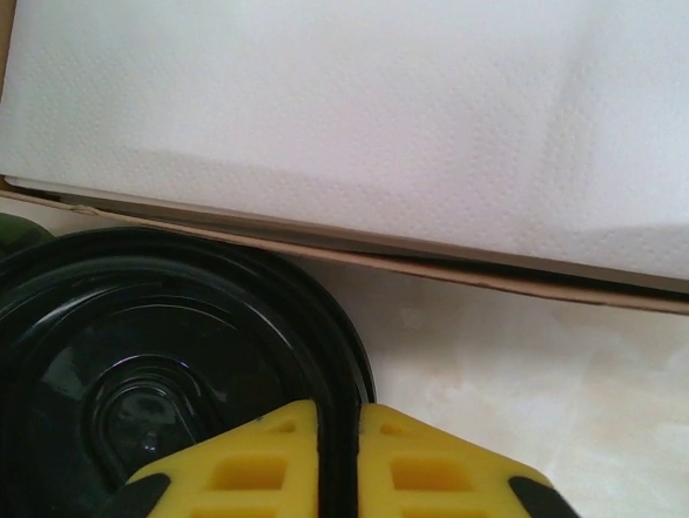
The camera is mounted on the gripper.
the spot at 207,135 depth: 95 mm.
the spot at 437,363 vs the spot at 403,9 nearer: The spot at 403,9.
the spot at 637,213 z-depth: 75 mm.
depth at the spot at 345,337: 101 mm.
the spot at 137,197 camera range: 99 mm.
